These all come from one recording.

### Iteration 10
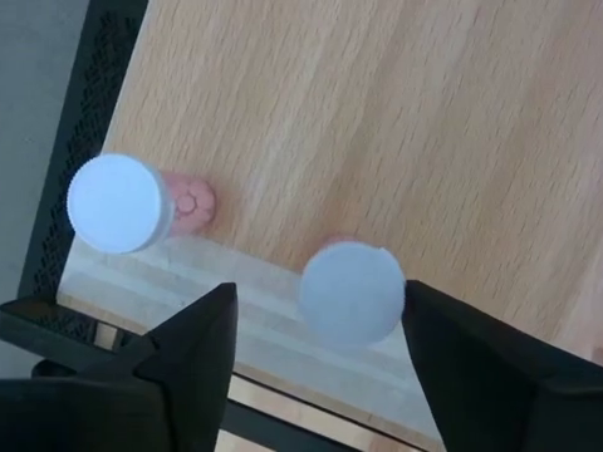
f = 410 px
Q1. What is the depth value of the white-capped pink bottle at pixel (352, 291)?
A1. approximately 10.0 centimeters

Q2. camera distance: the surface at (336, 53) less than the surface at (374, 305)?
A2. no

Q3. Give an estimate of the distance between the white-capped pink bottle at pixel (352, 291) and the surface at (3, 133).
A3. approximately 143.7 centimeters


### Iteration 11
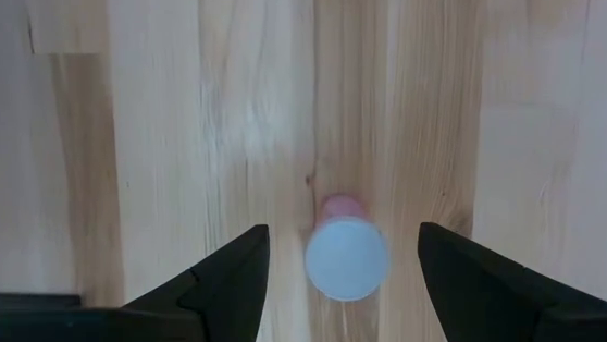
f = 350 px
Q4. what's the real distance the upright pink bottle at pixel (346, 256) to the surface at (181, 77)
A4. approximately 11.8 centimeters

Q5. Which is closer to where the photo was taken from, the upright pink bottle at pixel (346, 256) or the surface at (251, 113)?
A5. the upright pink bottle at pixel (346, 256)

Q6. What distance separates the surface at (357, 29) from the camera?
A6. approximately 16.1 centimeters


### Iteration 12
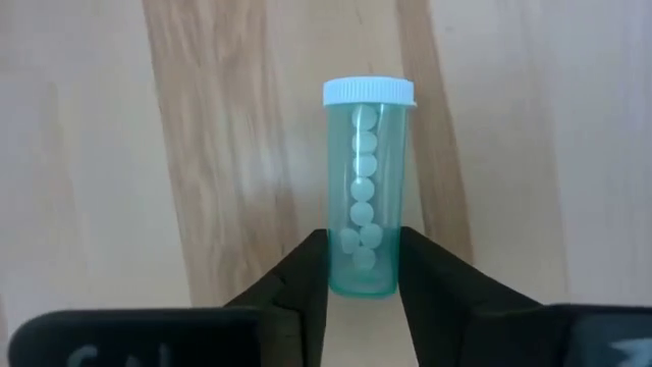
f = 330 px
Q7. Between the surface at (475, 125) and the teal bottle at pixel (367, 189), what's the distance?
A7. approximately 4.4 centimeters

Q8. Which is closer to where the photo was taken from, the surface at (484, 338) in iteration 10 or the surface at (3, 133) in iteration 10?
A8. the surface at (484, 338) in iteration 10

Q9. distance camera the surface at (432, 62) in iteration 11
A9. approximately 16.0 centimeters

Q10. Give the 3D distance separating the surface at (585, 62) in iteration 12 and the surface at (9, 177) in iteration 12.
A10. approximately 21.8 centimeters

